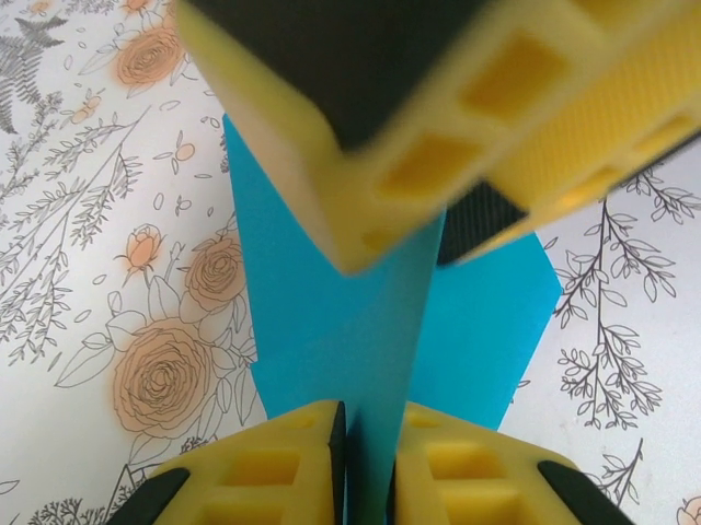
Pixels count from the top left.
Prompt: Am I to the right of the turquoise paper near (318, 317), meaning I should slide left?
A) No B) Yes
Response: B)

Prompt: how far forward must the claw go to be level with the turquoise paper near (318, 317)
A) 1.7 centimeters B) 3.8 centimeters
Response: B)

